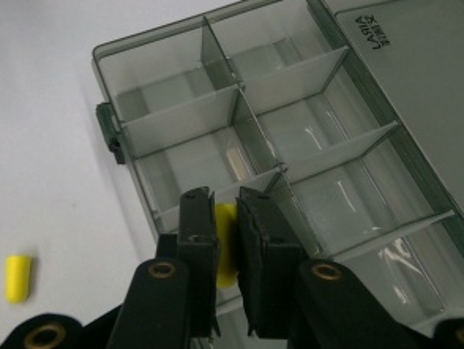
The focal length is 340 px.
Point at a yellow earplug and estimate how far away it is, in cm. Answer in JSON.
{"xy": [18, 262], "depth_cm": 17.9}
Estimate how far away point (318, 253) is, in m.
0.153
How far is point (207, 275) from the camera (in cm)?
6.9
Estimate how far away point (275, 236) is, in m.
0.072
